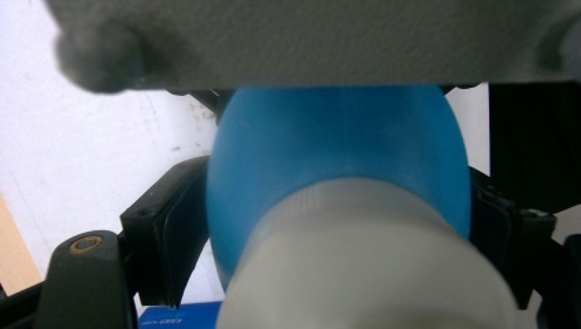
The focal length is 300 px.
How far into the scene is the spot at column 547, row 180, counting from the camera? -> Approximately 38.3 centimeters.
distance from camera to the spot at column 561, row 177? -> 38.0 centimeters or so.
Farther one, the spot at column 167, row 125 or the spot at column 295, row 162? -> The spot at column 167, row 125 is deeper.
